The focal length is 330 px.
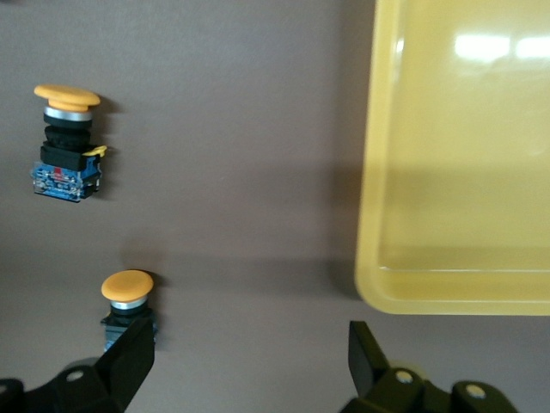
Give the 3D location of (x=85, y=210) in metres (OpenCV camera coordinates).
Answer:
(-0.159, 0.002, 0.274)

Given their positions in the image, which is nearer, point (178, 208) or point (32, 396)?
point (32, 396)

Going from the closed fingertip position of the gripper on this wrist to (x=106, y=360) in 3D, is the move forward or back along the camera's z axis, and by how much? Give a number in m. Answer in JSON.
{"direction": "back", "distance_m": 0.048}

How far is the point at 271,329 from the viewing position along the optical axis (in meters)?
0.30

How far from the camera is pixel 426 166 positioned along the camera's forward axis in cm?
25.8

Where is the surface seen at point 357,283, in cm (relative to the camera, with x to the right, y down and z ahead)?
(6.2, 5.8, 25.7)

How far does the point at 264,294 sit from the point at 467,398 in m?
0.21

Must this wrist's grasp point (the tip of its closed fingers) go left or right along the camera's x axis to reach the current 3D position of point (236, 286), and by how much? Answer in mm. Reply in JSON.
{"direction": "left", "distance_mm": 25}

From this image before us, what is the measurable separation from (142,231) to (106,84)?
0.383 feet

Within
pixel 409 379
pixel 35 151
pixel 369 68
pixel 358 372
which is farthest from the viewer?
pixel 35 151

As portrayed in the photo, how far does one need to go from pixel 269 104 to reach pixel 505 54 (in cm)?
17.2

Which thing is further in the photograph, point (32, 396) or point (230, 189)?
point (230, 189)

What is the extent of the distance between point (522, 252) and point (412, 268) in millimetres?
93

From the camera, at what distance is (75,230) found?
11.01 inches

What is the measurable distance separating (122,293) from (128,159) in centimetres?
10.6

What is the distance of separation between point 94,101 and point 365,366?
23.5 cm

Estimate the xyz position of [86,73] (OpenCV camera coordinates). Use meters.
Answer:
(-0.141, -0.099, 0.244)

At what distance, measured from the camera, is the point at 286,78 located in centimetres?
24.2

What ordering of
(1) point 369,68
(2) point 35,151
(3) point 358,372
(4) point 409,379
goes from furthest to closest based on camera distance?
(2) point 35,151
(1) point 369,68
(3) point 358,372
(4) point 409,379

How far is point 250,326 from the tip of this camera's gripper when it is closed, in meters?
0.15

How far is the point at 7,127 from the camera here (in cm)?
25.6

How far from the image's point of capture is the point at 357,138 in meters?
0.25

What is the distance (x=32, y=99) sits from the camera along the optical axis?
25.0 centimetres

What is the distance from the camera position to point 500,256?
0.916 ft

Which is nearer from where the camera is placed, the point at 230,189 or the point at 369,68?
the point at 369,68

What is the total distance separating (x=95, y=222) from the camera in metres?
0.28

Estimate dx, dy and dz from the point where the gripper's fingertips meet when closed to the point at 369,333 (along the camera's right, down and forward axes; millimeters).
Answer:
(48, -9, -30)
